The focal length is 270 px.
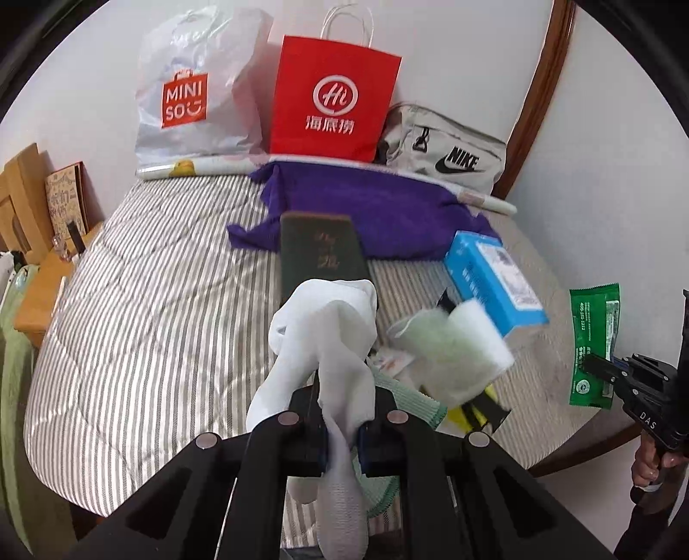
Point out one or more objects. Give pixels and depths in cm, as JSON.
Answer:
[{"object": "white sock", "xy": [327, 336], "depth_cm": 9.7}, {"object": "dark box", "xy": [319, 254], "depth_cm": 22.8}, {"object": "striped bed", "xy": [151, 310], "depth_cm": 22.2}, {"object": "pale green cloth", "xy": [409, 403], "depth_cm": 12.5}]

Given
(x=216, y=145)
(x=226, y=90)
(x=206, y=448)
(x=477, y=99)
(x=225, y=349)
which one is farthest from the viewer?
(x=477, y=99)

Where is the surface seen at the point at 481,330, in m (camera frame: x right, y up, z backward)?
(0.136, -0.030, -0.228)

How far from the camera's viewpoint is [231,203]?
363mm

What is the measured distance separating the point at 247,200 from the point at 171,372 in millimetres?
284

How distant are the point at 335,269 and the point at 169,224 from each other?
0.268 m

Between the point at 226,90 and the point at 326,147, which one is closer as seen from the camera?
the point at 226,90

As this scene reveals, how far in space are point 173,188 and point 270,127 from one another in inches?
9.53

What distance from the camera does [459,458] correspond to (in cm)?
6.2

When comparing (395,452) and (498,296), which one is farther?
(498,296)

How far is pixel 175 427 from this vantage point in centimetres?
16.3

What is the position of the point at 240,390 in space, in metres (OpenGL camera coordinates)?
(-0.083, -0.075, -0.200)

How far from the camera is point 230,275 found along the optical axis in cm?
27.5

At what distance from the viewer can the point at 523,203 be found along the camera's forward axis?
66.2 centimetres

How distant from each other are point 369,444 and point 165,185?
1.655 feet

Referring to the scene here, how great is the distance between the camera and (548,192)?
558 millimetres

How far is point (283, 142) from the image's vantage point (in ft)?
1.513

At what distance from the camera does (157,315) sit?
22.1cm
